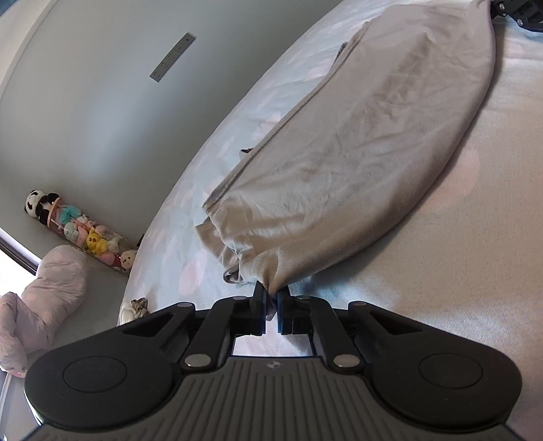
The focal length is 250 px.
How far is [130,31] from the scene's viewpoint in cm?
121.6

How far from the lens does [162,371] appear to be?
2.00 inches

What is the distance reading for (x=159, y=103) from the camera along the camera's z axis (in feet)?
5.067

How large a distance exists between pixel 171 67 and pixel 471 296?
1.979 m

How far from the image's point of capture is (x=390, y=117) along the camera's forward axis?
0.163 metres

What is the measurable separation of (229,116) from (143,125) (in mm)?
1058

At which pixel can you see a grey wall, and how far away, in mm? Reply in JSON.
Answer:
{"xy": [101, 101], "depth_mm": 1391}

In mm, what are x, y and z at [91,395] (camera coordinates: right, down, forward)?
(-42, 39, 37)

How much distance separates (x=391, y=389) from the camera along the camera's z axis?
44mm

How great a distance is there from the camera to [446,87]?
13.2cm

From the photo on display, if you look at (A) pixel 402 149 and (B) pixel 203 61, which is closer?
(A) pixel 402 149

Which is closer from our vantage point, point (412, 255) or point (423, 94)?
point (412, 255)

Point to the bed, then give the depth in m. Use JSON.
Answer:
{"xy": [475, 257], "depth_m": 0.086}

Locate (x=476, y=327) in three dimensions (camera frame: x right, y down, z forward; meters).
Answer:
(0.083, 0.041, 0.071)

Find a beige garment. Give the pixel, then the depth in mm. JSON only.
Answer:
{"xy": [356, 145], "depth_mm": 179}

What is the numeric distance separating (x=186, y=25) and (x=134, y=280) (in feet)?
5.755

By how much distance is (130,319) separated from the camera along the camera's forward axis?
1.282 ft

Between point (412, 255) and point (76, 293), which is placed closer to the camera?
point (412, 255)

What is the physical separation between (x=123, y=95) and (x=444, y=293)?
6.682 ft

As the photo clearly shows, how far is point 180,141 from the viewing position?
5.602 feet
